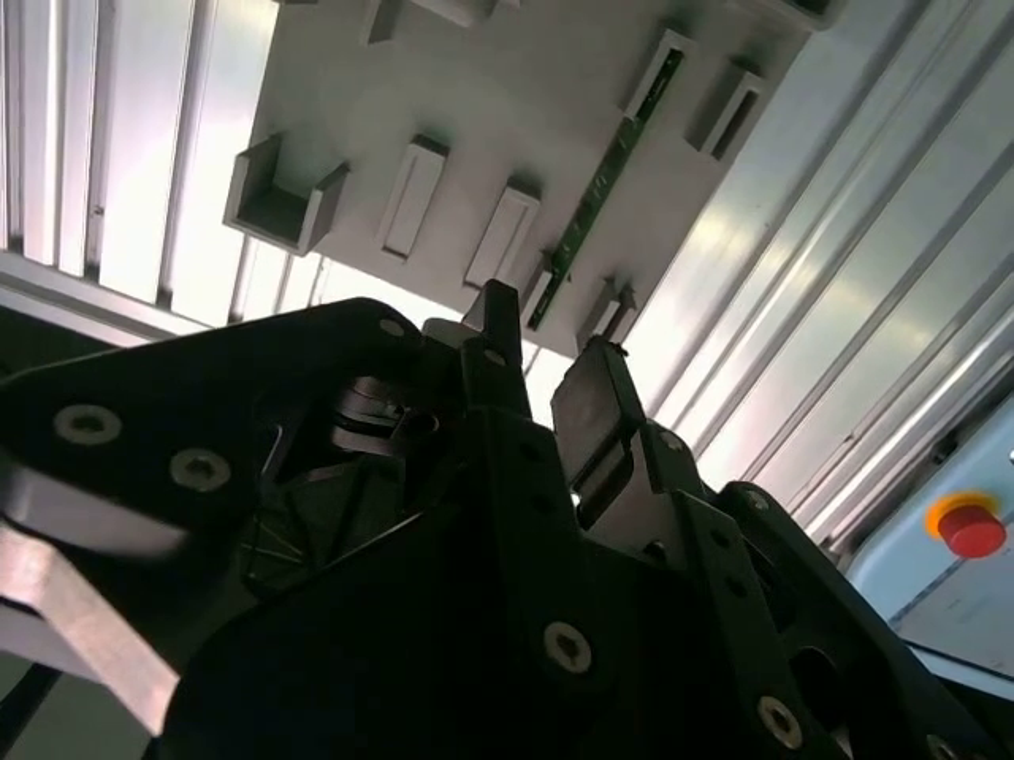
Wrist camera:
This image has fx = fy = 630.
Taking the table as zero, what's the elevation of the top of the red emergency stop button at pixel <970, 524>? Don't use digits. Six centimetres.
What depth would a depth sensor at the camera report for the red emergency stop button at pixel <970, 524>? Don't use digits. Thirty-three centimetres.
